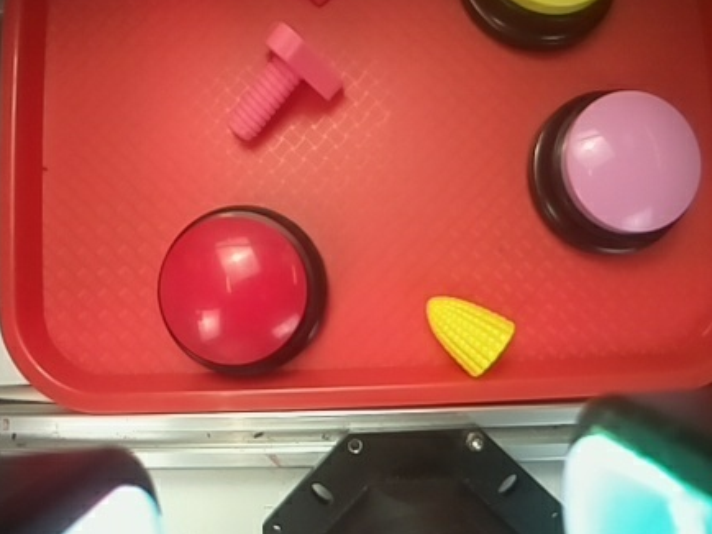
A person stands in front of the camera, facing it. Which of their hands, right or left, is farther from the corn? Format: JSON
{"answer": "right"}
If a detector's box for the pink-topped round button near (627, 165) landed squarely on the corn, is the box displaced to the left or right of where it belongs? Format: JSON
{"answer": "left"}
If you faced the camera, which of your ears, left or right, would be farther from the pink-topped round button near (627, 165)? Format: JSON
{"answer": "right"}
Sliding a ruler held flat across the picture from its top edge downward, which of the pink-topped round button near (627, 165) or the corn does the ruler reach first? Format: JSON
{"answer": "the pink-topped round button"}
